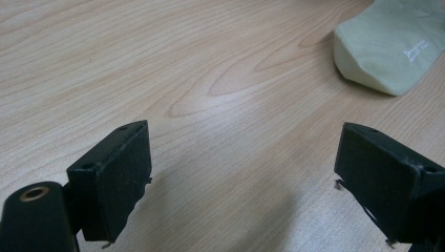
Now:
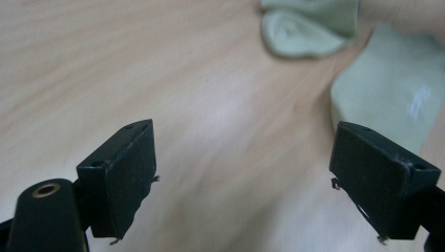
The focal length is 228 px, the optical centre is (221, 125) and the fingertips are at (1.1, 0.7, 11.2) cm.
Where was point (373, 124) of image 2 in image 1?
[372, 58]
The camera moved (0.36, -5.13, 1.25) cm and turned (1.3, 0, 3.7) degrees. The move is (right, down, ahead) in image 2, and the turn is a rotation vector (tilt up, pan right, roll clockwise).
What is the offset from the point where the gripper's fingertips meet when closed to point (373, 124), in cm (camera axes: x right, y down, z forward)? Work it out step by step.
Match in image 1: (372, 58)
Lens distortion: small
Without the rotation = (372, 58) rotated by (-1.3, 0, -3.7) degrees = (367, 54)
Parallax in y = 54 - 124 = -70 px
Pixels from centre = 54 - 125 = -71 px
Depth = (focal length * move down - pixels from centre * move ahead) / parallax = (228 * (-5.13) - (-71) * 1.25) / (-70) = (-1169.64 - (-88.75)) / (-70) = -1080.89 / (-70) = 15.4 cm
Right of the camera = (x - centre x) * depth / focal length = (373 - 221) * 15.4 / 228 = 10.3 cm
Down from the camera = (y - centre y) * depth / focal length = (124 - 125) * 15.4 / 228 = -0.1 cm
Offset = (right, down, depth) - fingertips = (10.3, -0.1, 15.4) - (1.1, 0.7, 11.2) = (9.2, -0.8, 4.2) cm
Is that point where the fingertips would close? no
